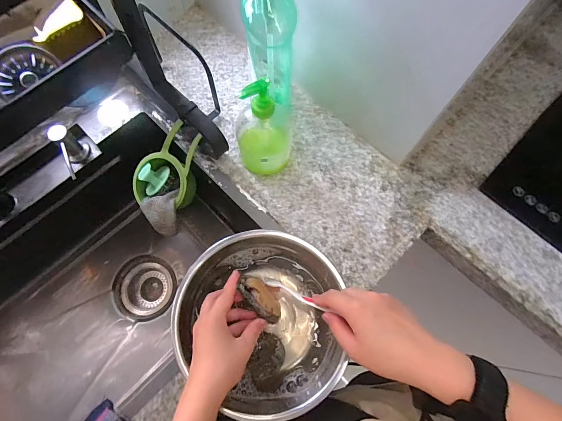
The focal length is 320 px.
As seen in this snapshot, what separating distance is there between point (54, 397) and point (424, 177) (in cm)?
87.7

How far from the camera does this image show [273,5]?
1.311 ft

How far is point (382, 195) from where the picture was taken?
1.694ft

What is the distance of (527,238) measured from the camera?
49.8cm

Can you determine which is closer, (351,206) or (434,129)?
(351,206)

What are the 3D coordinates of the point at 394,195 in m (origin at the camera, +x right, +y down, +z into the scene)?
(0.179, -0.023, 0.516)

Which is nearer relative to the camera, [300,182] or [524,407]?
[524,407]

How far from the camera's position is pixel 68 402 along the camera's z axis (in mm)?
694

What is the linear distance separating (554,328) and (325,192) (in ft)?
1.187

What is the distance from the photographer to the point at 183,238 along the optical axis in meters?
0.851

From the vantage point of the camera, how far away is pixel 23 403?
64.1cm

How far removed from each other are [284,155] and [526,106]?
17.44 inches

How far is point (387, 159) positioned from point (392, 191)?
5.8cm

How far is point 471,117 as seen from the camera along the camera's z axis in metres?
0.577

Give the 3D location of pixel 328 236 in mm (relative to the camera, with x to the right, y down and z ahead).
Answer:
(71, 40, 491)

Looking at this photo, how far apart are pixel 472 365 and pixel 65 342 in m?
0.824

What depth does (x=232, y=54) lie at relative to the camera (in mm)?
608

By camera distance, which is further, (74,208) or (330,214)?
(74,208)

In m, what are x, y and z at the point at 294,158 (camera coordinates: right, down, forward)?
(0.022, -0.087, 0.536)

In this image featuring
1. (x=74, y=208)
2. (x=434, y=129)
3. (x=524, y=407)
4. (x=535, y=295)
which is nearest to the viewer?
(x=524, y=407)

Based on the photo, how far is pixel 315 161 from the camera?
0.533 m

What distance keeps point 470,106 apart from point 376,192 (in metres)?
0.252

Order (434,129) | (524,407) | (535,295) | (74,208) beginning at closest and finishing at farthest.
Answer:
(524,407) → (535,295) → (434,129) → (74,208)
